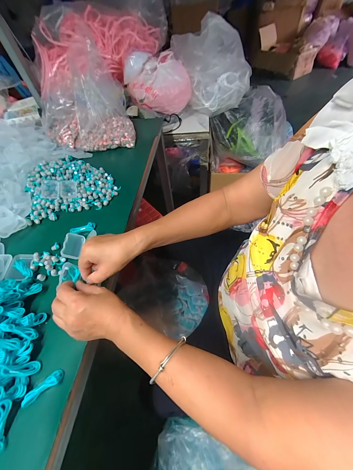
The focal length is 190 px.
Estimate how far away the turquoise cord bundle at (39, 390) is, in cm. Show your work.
Edge pixels: (20, 404), (63, 372)
True span ≈ 7.2 cm
Span in pixels = √((63 - 20)² + (404 - 372)²) = 54 px
Distance from the camera = focal length · true span / span in pixels = 190 · 7.2 / 54 = 25.3 cm
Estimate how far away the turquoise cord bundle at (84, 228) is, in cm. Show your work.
Edge pixels: (70, 232), (94, 223)
True span ≈ 5.8 cm
Span in pixels = √((94 - 70)² + (232 - 223)²) = 26 px
Distance from the camera = focal length · true span / span in pixels = 190 · 5.8 / 26 = 42.4 cm
